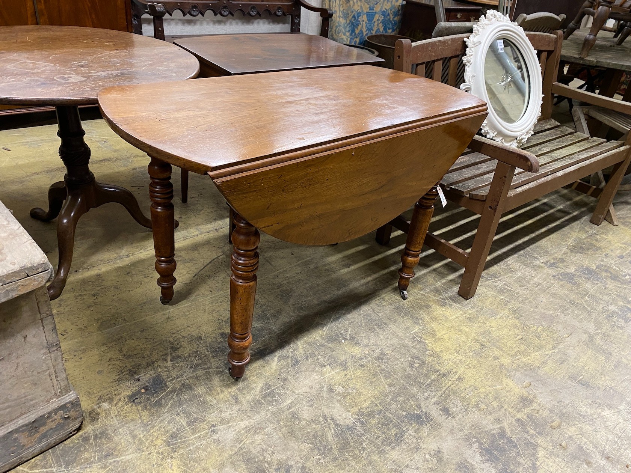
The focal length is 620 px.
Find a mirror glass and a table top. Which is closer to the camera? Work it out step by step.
Mirror glass: pixel (506, 80), depth: about 268.3 cm
Table top: pixel (272, 112), depth: about 188.7 cm
Compare the depths: 188.7 < 268.3
Closer: table top
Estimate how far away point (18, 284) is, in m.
1.567
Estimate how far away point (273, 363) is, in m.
2.128
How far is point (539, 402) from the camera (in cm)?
209.1
